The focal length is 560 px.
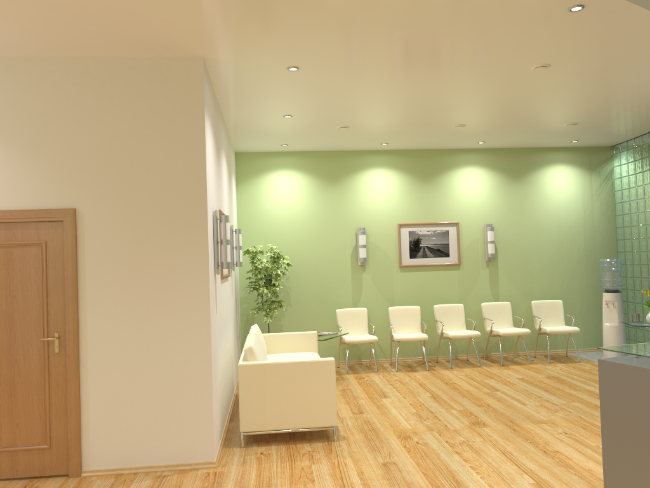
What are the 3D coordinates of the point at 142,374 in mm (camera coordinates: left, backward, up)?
(1463, -4514, -1046)

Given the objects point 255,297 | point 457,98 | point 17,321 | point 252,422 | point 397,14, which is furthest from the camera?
point 255,297

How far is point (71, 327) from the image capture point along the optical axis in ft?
14.6

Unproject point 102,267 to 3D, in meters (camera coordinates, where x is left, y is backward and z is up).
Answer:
(1.78, -4.51, -0.19)

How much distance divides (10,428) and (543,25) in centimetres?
516

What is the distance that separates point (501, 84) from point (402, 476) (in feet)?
12.7

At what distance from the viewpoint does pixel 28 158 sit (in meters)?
4.48

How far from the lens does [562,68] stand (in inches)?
208

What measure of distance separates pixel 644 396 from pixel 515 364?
5.88 meters

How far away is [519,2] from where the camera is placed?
3.85 metres

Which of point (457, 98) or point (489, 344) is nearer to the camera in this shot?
point (457, 98)

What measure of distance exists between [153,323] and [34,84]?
2.13 m

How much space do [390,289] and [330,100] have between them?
3.77 metres

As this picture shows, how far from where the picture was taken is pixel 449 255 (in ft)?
29.5

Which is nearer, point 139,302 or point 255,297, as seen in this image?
point 139,302

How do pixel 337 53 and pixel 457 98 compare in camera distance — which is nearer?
pixel 337 53

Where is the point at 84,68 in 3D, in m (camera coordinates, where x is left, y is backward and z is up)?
(1.94, -4.55, 1.41)

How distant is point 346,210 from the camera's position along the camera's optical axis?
886 cm

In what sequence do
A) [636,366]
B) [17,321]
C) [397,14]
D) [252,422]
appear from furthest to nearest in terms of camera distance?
[252,422] → [17,321] → [397,14] → [636,366]

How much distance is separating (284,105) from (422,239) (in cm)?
370

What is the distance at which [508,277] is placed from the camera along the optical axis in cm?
907

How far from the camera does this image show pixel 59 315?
4476 millimetres

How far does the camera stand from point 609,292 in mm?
8299
